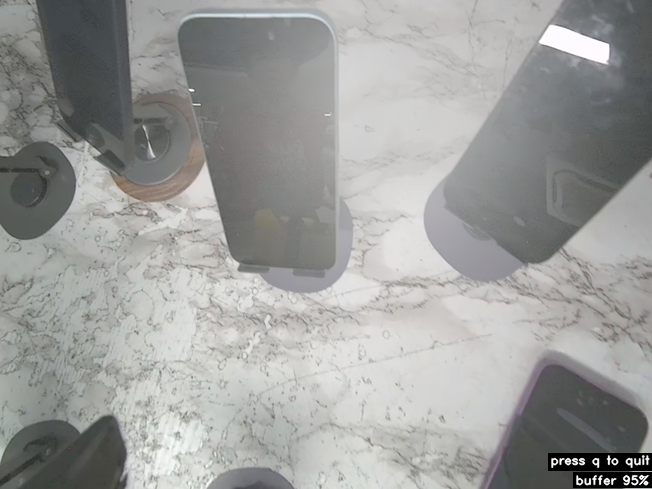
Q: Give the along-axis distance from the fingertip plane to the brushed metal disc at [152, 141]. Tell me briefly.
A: Around 269 millimeters forward.
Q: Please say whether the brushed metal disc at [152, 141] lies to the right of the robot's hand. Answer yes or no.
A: No
